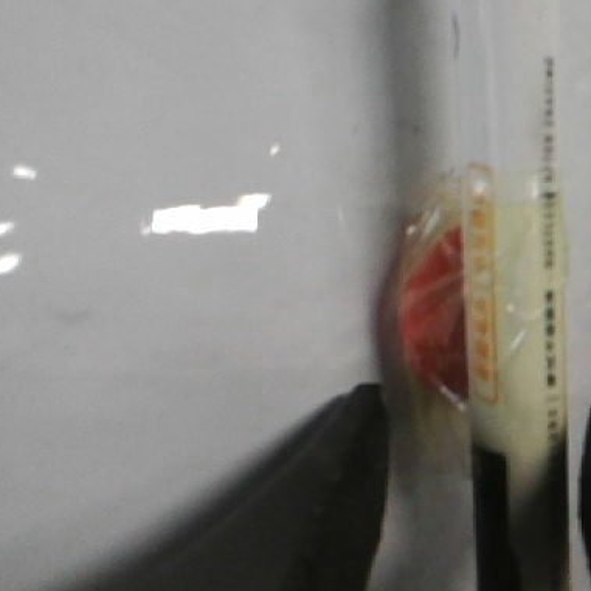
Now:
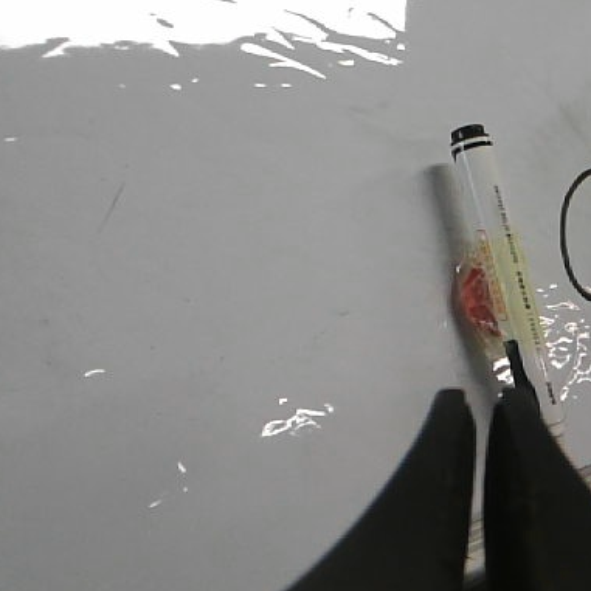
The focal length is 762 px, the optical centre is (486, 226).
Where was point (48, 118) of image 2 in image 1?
out of view
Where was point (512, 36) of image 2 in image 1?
out of view
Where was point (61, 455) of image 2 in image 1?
out of view
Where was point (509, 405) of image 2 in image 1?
on the gripper
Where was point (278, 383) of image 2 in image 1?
out of view
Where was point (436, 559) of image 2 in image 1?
on the gripper
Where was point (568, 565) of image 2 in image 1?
on the gripper
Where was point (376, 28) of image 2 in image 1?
out of view
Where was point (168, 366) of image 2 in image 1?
out of view
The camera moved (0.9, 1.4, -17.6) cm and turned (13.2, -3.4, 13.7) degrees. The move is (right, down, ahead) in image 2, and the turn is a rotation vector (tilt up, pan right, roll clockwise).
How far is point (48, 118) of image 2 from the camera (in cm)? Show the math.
Match in image 1: out of view, so can't triangulate
Depth ≈ 23.2 cm
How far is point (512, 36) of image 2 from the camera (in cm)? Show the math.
Match in image 1: out of view, so can't triangulate
Depth ≈ 33.5 cm
